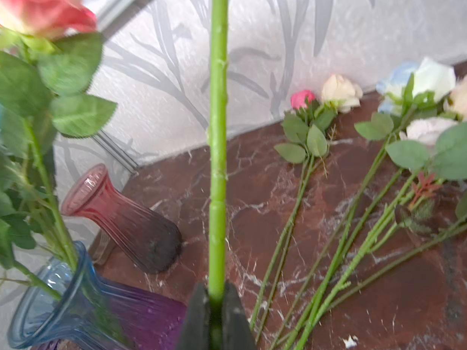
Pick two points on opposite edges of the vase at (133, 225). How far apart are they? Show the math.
Real span ≈ 22.9 cm
Opposite edges: (75, 183), (176, 256)
Apparent span = √((176 - 75)² + (256 - 183)²) = 125 px
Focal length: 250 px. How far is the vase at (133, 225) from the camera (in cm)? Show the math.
Distance = focal length × real span / apparent span = 250 × 22.9 / 125 = 45.8 cm
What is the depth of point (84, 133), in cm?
21.8
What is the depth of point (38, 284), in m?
0.254
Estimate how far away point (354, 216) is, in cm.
35.5
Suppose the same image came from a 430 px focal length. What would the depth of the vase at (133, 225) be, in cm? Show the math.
Distance = focal length × real span / apparent span = 430 × 22.9 / 125 = 78.8 cm
